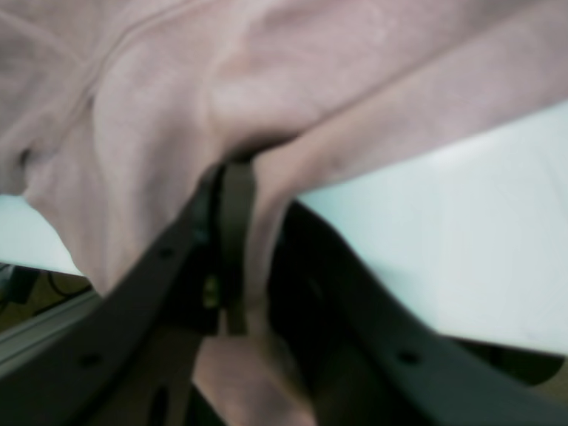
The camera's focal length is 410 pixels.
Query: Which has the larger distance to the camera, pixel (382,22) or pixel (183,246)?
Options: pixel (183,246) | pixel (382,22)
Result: pixel (382,22)
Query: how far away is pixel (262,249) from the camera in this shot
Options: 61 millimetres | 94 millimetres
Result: 94 millimetres
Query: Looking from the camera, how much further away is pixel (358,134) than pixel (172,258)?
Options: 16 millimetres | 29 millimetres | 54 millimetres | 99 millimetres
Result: 29 millimetres
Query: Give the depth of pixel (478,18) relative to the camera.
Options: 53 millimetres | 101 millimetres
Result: 101 millimetres
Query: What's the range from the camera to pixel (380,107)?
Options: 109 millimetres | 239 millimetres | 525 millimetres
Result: 109 millimetres
